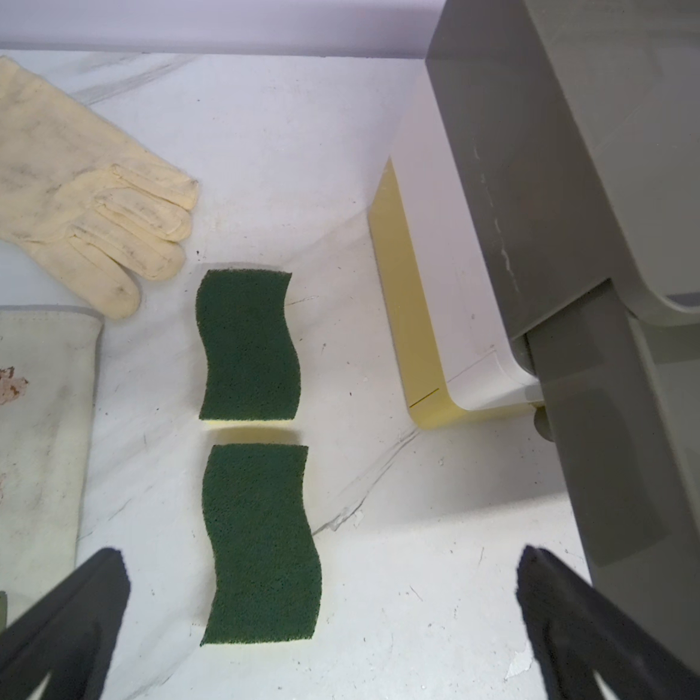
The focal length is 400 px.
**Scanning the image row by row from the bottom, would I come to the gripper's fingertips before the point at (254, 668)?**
No

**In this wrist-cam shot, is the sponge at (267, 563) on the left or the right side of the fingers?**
left

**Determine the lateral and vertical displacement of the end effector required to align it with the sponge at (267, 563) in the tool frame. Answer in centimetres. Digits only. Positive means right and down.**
(-3.9, 14.8)

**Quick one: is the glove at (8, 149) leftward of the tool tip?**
Yes

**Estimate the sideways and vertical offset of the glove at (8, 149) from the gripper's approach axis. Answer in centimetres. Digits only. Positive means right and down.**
(-27.3, -7.0)

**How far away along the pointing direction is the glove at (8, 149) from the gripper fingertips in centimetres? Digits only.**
31.6

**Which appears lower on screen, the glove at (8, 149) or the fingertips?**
The fingertips

